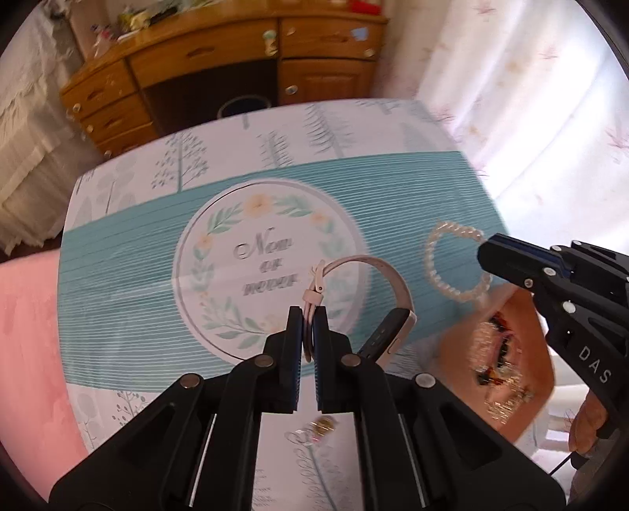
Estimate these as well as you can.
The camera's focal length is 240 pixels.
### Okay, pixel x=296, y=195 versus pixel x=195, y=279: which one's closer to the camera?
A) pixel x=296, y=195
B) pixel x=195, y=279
B

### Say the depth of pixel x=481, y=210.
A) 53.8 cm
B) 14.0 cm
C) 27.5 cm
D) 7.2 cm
C

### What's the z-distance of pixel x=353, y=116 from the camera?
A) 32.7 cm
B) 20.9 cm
A

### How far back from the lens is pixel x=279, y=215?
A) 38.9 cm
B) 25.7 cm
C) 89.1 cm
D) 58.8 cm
B

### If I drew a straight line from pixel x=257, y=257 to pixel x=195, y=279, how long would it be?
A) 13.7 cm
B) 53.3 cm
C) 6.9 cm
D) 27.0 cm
C

